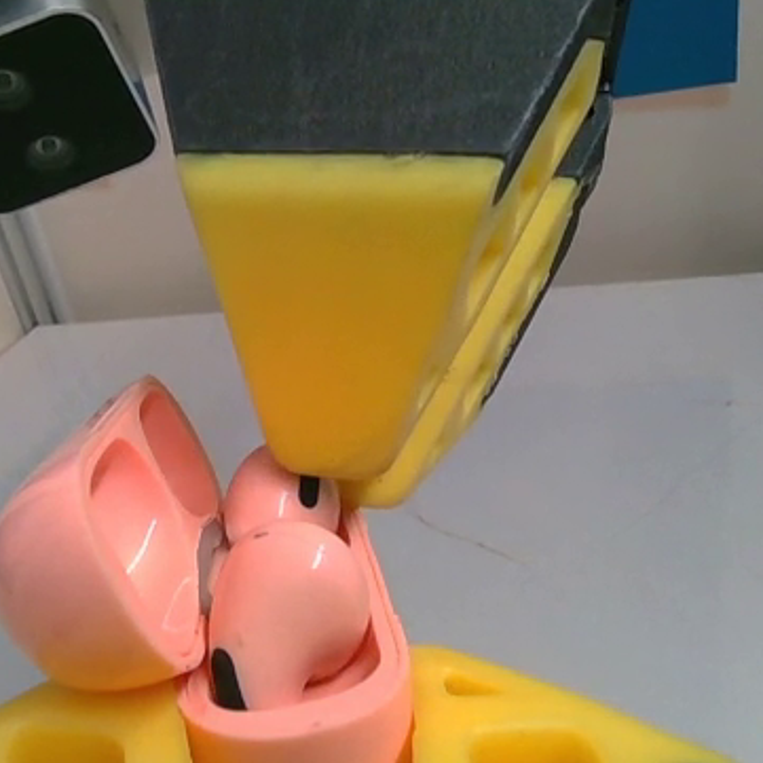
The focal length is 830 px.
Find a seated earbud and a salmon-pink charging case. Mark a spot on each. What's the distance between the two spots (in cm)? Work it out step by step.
Seated earbud: pixel (288, 622), depth ~ 7.2 cm
Salmon-pink charging case: pixel (96, 548), depth ~ 6.5 cm
Difference across the image ~ 1.7 cm
Depth difference = 7.2 - 6.5 = 0.7 cm
Straight-line distance = sqrt(difference across the image**2 + depth difference**2) = sqrt(1.7**2 + 0.7**2) = 1.8 cm
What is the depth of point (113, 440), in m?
0.080
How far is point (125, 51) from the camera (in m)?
0.156
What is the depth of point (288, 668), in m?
0.072
